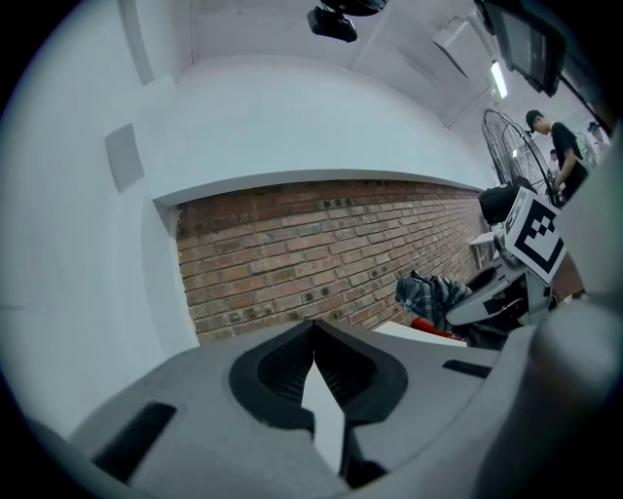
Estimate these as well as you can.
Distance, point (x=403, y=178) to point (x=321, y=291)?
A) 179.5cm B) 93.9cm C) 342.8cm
B
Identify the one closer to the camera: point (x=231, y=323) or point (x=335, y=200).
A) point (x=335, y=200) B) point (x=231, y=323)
B
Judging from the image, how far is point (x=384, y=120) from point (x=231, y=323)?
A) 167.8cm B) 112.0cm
A
